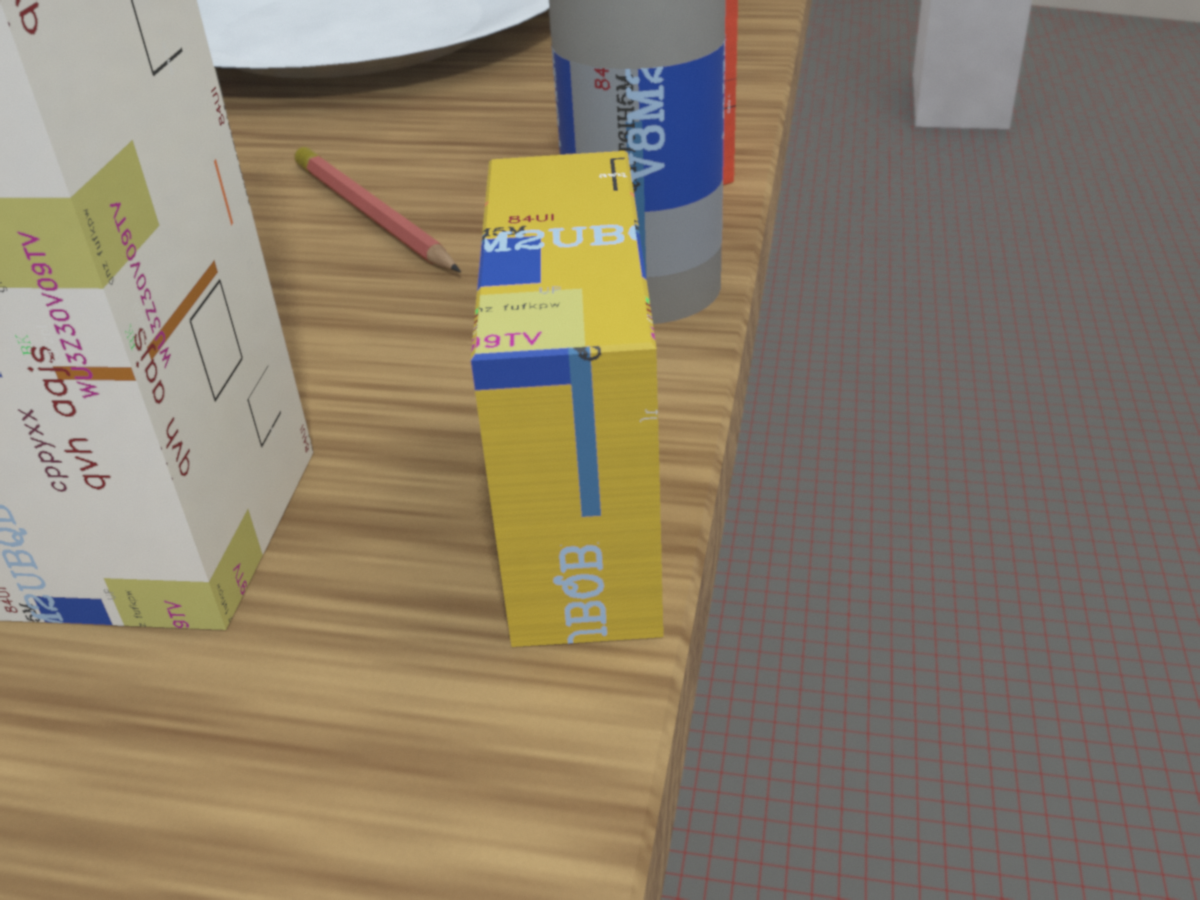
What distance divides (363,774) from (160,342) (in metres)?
0.085

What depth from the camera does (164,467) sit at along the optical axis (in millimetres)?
207

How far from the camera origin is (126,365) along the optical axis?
0.194 m

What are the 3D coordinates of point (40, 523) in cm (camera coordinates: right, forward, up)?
(-10.8, 22.0, -1.4)

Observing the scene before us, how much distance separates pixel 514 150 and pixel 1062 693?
85.8cm

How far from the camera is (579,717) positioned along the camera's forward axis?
212 millimetres

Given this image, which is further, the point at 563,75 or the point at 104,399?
the point at 563,75

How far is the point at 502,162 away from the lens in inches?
9.63

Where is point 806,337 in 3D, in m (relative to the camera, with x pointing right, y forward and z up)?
(0.284, 1.570, 0.155)

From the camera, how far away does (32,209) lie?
17.7 centimetres

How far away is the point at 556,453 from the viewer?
0.197 meters

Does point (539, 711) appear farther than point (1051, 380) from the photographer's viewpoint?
No

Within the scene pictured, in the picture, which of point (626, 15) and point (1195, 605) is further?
point (1195, 605)

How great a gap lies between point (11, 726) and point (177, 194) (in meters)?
0.105

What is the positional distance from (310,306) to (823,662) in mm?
862

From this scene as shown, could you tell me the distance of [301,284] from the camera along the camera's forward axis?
350 mm

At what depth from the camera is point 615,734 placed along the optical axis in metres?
0.208
